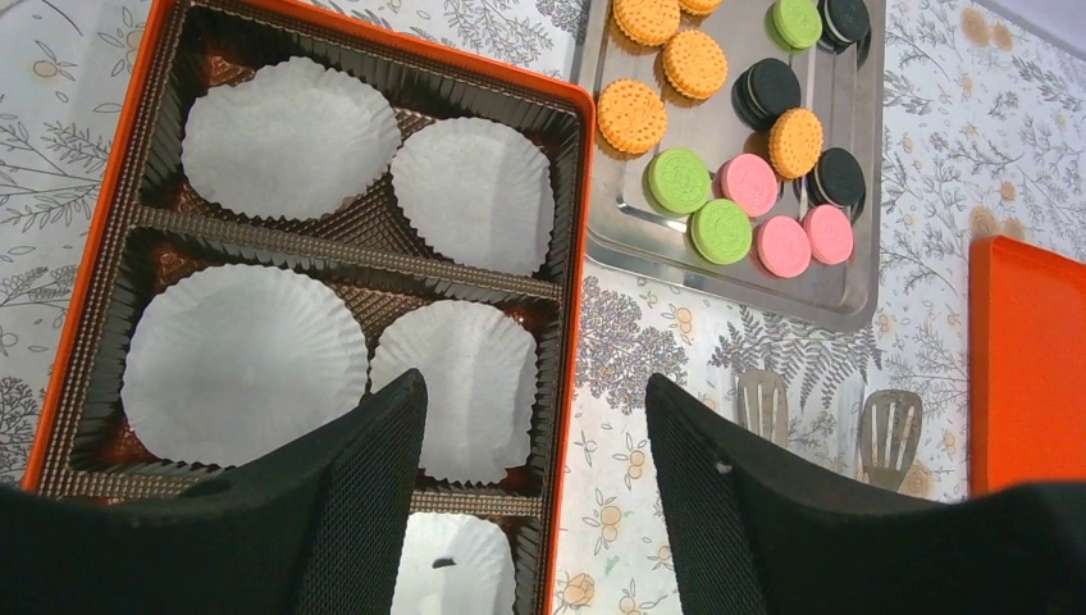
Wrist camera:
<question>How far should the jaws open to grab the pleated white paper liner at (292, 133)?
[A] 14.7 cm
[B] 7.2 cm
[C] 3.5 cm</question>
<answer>B</answer>
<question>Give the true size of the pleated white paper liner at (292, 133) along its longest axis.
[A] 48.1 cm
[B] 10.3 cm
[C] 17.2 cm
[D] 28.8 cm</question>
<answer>B</answer>
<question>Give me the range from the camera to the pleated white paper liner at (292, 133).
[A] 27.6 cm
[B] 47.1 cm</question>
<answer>A</answer>
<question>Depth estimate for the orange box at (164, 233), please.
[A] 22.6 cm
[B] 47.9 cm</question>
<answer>A</answer>
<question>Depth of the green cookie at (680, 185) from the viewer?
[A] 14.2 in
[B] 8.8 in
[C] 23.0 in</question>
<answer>A</answer>
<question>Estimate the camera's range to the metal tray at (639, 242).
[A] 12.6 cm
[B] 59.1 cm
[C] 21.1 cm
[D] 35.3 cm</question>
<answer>D</answer>
